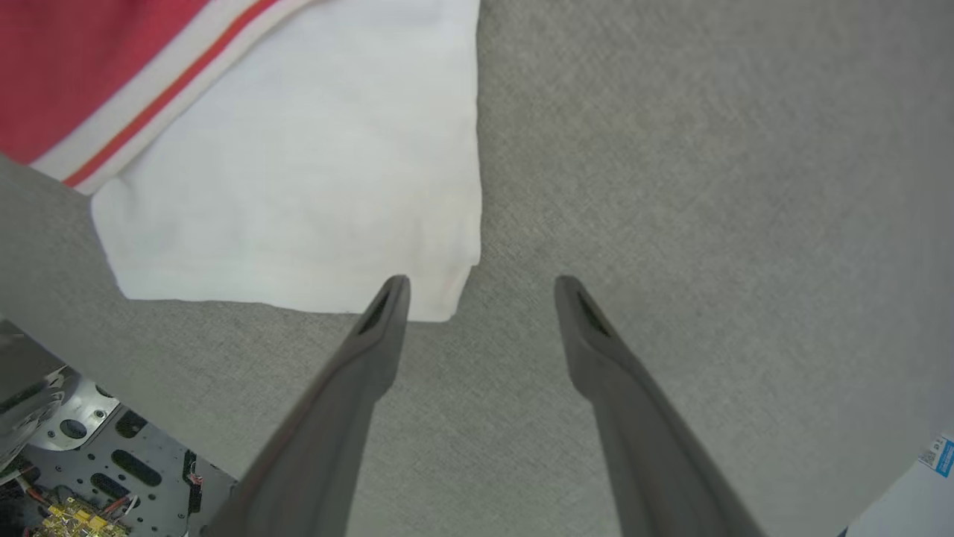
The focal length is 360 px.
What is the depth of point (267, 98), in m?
0.12
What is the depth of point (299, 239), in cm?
13.9
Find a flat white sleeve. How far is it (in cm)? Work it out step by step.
Position in the image: (298, 187)
Opposite edges: (133, 161), (478, 161)
Span in the image = 478 - 133 = 345 px
Actual span ≈ 12.5 cm
Depth = focal length · actual span / span in the image = 360 · 12.5 / 345 = 13.0 cm
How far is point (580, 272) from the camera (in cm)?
15.4
